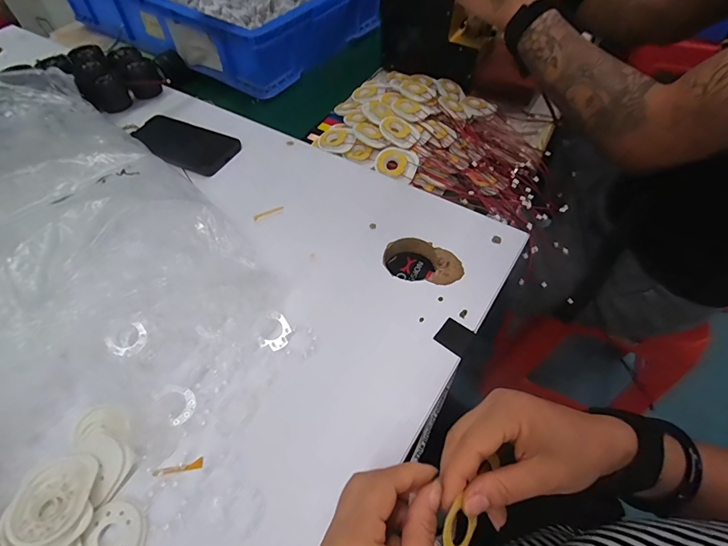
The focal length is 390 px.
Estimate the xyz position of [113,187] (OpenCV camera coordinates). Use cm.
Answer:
(-24.8, -8.5, 38.2)

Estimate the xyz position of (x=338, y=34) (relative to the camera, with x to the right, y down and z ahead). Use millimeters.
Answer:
(-53, -503, 812)

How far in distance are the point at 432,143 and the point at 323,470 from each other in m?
0.456

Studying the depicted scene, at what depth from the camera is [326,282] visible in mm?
404

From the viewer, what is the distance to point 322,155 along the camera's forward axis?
560 millimetres

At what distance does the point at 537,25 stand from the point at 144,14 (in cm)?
71.7

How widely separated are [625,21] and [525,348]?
0.766 meters

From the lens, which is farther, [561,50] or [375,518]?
[561,50]

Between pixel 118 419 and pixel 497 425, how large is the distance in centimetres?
29.9

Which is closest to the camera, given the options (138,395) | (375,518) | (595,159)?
(375,518)

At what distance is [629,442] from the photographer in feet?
0.878

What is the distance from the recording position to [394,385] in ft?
1.180

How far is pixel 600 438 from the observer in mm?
260

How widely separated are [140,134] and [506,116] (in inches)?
22.39

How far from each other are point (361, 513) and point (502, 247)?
0.320 meters

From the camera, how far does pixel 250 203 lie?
0.500m

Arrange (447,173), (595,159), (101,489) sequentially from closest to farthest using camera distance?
(101,489), (447,173), (595,159)

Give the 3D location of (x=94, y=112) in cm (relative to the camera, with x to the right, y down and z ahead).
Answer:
(-39.0, -23.1, 55.6)

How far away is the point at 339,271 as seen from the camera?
16.37 inches

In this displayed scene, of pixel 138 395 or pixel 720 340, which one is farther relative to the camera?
pixel 720 340

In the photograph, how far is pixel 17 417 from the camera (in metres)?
0.311

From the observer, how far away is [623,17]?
64.7cm

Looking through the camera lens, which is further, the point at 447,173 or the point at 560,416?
the point at 447,173
